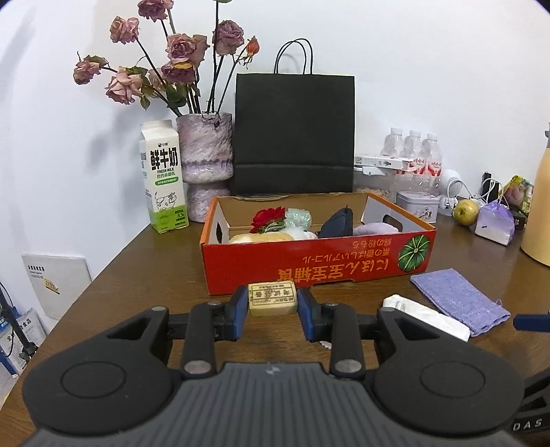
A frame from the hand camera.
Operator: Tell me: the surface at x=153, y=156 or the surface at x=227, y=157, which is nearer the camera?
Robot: surface at x=153, y=156
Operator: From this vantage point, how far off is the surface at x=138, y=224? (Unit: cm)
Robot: 66.7
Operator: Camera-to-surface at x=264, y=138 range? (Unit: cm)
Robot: 50.0
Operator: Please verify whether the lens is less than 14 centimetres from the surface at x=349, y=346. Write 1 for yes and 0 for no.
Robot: 1
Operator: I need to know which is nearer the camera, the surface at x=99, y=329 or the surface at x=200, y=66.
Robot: surface at x=99, y=329
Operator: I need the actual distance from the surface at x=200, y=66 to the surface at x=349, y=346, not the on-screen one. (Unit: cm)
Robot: 66.4
